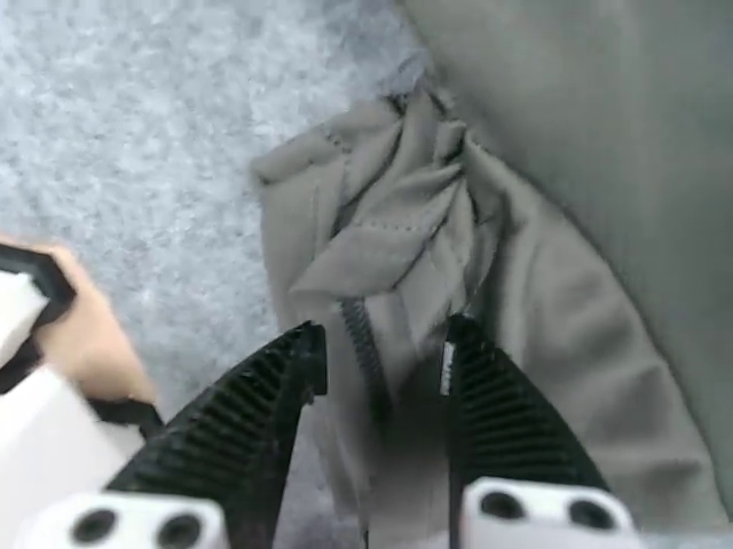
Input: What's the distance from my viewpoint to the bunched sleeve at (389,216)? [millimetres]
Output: Approx. 116 mm.
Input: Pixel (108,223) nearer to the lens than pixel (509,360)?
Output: No.
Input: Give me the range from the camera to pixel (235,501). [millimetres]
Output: Approx. 80 mm.
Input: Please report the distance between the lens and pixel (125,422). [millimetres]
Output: Approx. 157 mm.
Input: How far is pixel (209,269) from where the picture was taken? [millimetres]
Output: Approx. 133 mm.
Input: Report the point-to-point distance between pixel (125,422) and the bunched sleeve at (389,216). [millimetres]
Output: Approx. 105 mm.
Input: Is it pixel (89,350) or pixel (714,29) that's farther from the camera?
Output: Pixel (89,350).
